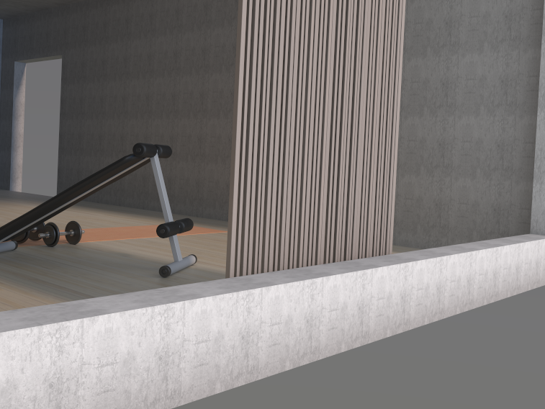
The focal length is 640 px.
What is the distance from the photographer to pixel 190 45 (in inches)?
288

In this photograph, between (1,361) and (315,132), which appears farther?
(315,132)

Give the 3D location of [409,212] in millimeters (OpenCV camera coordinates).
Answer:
(1174, 71, 5461)

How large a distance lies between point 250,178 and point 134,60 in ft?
20.1

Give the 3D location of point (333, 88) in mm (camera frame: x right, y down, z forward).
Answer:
(261, -492, 2699)

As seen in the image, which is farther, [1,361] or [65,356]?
[65,356]

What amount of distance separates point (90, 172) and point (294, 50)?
6.76 metres

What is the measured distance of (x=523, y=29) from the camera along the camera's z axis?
15.6 feet

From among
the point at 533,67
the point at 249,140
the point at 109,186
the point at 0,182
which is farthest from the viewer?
the point at 0,182

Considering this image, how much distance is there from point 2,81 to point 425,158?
7793 millimetres

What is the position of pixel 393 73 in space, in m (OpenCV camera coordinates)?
(0.58, -0.62, 3.02)

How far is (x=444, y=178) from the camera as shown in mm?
5233

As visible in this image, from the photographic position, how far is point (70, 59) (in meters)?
9.03

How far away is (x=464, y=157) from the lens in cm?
511

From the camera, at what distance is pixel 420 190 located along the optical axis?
539cm

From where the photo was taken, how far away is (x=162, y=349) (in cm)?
184

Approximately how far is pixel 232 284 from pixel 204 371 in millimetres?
312

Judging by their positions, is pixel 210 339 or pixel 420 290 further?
pixel 420 290

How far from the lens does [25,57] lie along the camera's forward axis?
390 inches

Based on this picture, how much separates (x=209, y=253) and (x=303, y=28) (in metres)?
2.42

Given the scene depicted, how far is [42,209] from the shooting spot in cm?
381

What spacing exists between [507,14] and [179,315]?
4046mm

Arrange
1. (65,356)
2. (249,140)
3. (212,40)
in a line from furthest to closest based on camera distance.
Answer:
(212,40), (249,140), (65,356)
